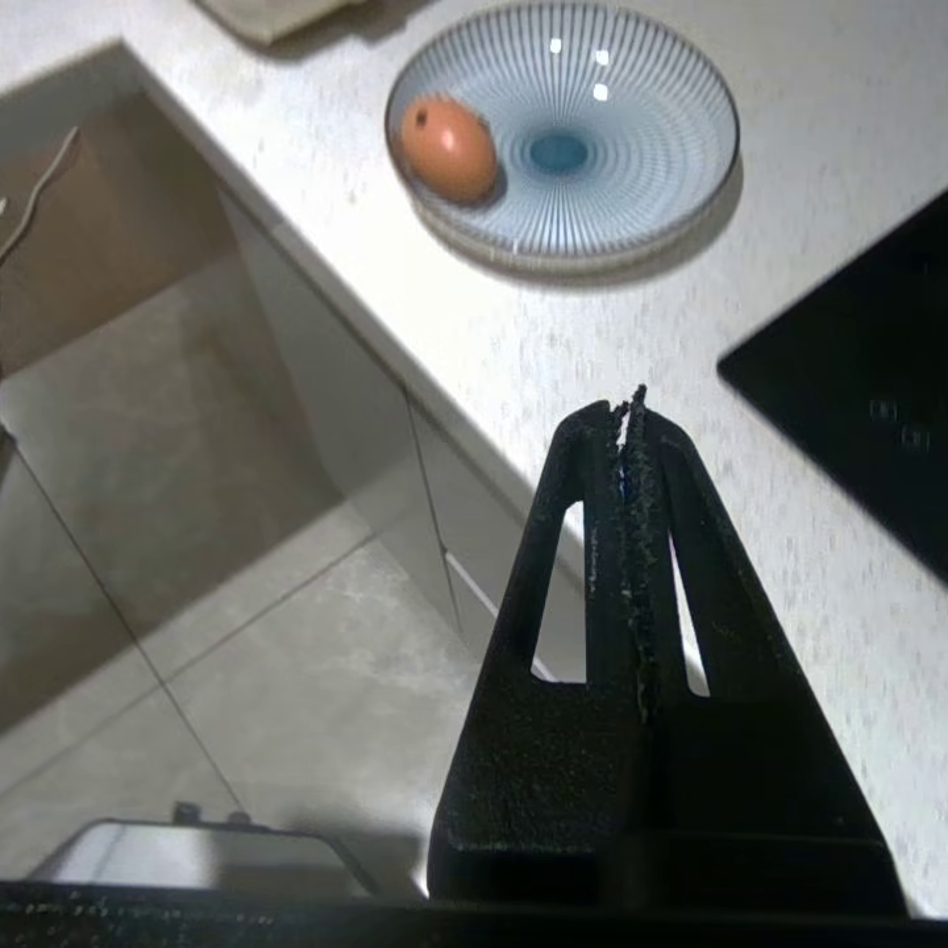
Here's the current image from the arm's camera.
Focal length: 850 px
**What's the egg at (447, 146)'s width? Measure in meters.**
0.053

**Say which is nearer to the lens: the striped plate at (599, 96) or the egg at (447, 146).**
egg

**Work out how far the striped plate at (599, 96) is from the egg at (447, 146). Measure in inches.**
4.5

